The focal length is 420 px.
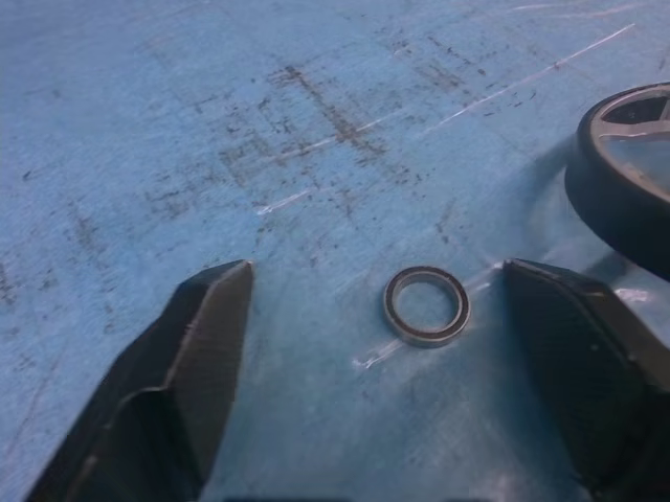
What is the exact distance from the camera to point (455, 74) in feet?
0.49

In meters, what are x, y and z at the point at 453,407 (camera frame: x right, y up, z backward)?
(0.026, -0.034, -0.089)

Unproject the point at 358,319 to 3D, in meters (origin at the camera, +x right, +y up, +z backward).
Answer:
(0.006, -0.017, -0.101)

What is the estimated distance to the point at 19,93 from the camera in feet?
0.54

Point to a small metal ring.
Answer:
(424,306)

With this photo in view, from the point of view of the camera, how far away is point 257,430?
0.09 m

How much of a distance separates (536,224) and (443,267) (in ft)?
0.10

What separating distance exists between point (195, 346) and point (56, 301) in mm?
66

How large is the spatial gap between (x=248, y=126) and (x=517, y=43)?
10.9 cm

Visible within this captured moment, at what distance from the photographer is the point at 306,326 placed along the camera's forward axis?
101 millimetres

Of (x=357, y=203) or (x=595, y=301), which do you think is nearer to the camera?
(x=595, y=301)

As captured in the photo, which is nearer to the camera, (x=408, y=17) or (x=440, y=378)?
(x=440, y=378)

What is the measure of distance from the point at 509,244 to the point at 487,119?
0.05 metres

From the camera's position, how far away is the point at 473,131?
13.4cm

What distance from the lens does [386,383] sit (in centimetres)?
9.2

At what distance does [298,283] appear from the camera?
107 millimetres

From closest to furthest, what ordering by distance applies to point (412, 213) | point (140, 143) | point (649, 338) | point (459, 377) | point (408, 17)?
point (649, 338) < point (459, 377) < point (412, 213) < point (140, 143) < point (408, 17)

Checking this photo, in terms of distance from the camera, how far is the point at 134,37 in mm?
178
